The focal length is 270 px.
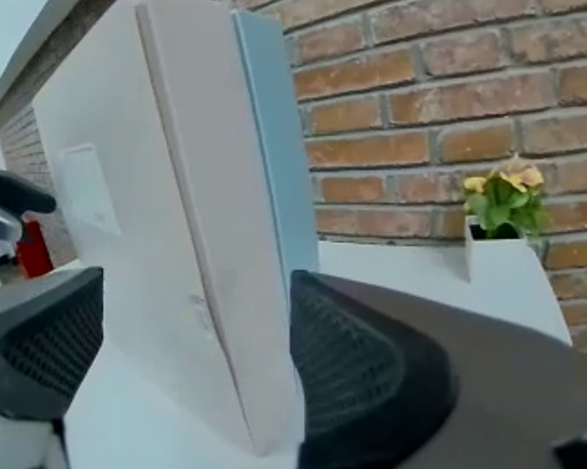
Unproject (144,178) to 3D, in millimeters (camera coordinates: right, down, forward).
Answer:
(-61, -21, 100)

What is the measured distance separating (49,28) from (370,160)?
1025mm

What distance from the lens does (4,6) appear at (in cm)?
41.6

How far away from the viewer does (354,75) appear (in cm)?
37.4

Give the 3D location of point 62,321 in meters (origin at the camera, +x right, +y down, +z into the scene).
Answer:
(-0.058, 0.028, 0.059)

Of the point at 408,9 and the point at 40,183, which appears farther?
the point at 40,183

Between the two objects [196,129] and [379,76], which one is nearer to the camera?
[196,129]

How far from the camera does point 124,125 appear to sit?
0.091m

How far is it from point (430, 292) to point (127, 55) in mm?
408

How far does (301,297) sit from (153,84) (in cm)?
8.9

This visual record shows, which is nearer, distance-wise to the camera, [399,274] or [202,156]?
[202,156]

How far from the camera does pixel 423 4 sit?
0.962 ft

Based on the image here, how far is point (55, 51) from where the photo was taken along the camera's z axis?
597 millimetres

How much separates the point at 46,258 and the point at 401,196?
216.5cm

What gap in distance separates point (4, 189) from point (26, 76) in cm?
130.3

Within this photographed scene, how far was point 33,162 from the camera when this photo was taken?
106.6 cm

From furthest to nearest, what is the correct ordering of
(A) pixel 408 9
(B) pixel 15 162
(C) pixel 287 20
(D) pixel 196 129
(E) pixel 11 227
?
(B) pixel 15 162, (C) pixel 287 20, (A) pixel 408 9, (E) pixel 11 227, (D) pixel 196 129

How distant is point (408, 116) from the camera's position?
380 millimetres

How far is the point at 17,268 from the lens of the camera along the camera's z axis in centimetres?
171.2

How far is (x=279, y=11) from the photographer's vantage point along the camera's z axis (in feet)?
1.155

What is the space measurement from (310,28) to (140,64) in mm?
387

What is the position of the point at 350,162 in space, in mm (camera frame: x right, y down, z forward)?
(94, -110, 444)

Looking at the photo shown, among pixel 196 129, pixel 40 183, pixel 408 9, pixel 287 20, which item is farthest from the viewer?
pixel 40 183
